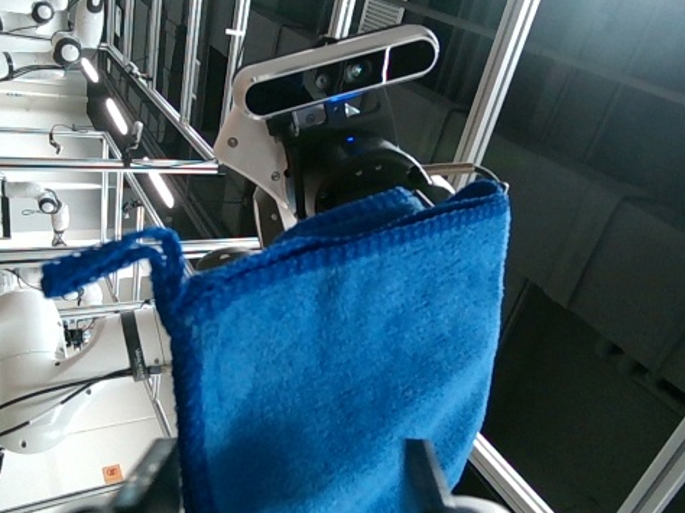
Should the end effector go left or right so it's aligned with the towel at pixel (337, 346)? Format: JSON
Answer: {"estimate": "right"}
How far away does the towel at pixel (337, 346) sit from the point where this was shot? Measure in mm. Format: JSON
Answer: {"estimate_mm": 152}
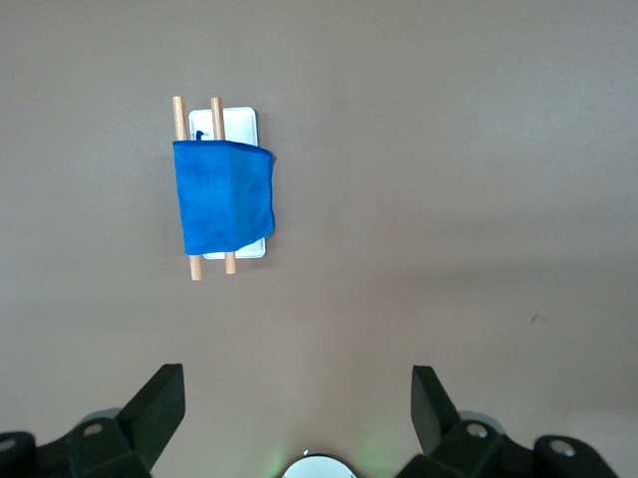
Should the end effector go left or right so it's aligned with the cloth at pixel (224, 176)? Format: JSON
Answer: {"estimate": "left"}
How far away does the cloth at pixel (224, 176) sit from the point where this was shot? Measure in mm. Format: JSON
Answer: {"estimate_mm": 518}
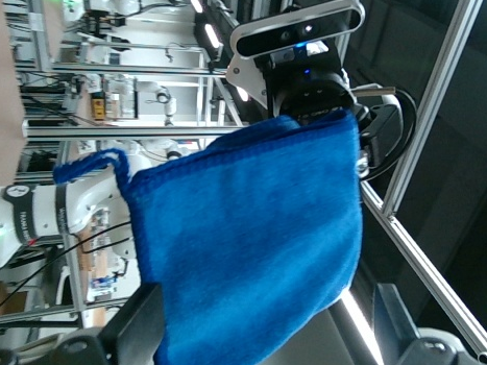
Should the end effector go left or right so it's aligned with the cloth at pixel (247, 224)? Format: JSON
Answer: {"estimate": "left"}
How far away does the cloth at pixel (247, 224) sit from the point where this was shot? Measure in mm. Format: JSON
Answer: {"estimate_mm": 211}
